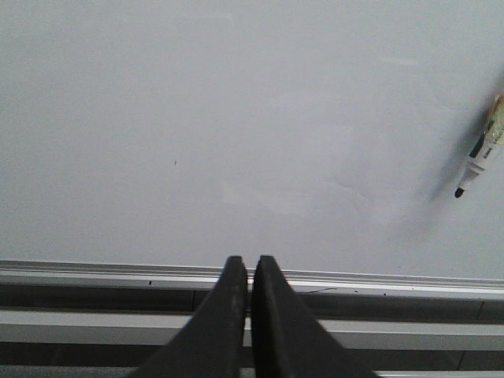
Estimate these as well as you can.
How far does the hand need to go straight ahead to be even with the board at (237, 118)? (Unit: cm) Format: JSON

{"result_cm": 16.6}

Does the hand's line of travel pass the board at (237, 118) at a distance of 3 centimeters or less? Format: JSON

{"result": true}

